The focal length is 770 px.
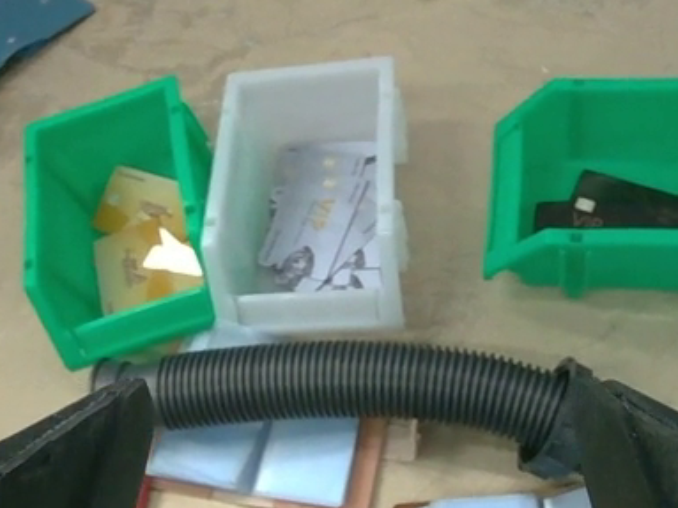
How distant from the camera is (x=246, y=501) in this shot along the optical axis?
0.48 m

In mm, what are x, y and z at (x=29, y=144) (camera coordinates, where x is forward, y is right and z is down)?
(562, -224, -80)

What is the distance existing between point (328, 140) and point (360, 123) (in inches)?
1.29

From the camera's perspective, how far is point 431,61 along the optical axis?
0.62 m

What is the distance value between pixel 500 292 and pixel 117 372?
24.8 centimetres

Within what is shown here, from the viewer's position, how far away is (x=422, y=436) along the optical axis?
0.47 meters

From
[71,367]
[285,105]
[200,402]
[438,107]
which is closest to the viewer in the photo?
[200,402]

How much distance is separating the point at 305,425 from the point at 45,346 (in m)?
0.22

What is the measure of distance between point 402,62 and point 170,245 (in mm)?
236

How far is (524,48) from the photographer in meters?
0.60

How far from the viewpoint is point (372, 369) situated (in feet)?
1.44

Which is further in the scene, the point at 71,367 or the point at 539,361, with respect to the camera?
the point at 71,367

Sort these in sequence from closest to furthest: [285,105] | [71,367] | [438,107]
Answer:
[71,367] → [285,105] → [438,107]

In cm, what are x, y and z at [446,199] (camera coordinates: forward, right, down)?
(55.2, 7.8, -4.0)

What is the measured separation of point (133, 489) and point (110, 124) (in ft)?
1.57

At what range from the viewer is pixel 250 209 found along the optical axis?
538 mm

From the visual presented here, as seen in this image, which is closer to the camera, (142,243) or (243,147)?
(243,147)

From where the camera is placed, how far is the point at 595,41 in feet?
1.93

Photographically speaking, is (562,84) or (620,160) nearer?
(562,84)

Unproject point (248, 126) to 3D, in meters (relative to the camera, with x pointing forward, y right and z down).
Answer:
(0.549, -0.064, -0.091)

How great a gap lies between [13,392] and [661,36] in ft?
1.81

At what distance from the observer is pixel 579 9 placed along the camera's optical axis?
60.9cm

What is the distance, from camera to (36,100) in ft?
2.30
